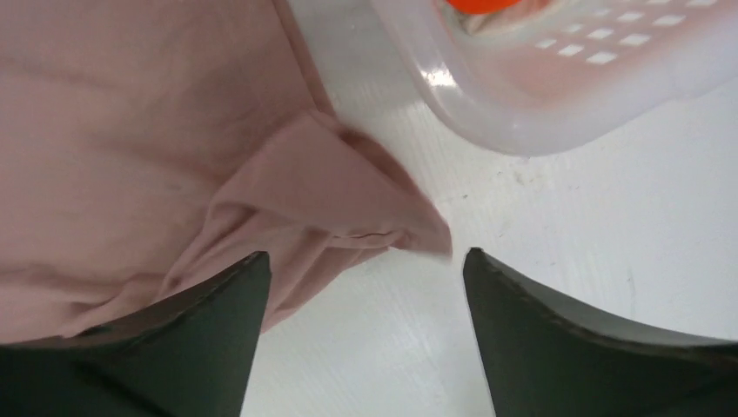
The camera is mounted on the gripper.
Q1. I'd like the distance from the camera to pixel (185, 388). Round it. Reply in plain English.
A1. Roughly 8 centimeters.

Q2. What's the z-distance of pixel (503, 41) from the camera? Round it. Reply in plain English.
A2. Roughly 15 centimeters.

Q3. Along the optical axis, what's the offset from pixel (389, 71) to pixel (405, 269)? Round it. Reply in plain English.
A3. It's 4 centimeters farther away.

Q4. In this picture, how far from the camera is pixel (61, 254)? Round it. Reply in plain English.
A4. That's 21 centimeters.

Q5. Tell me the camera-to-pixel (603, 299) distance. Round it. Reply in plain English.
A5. 26 centimeters from the camera.

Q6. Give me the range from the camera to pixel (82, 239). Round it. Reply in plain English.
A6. That's 21 centimeters.

